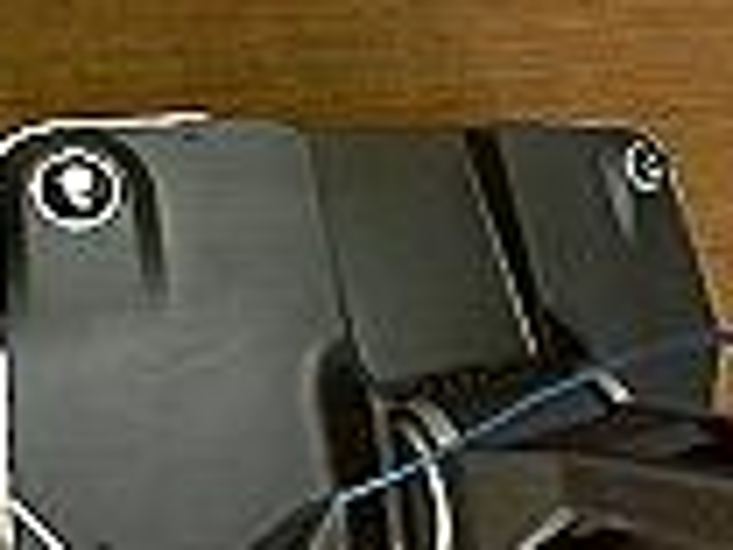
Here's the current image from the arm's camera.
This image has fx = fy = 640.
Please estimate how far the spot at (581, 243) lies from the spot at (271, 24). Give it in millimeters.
roughly 428 mm

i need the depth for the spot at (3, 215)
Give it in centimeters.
roughly 44.3 cm

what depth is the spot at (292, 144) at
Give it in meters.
roughly 0.531 m

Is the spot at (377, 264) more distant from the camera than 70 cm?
no

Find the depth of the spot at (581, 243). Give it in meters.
roughly 0.611 m

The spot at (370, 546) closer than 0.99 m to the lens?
yes

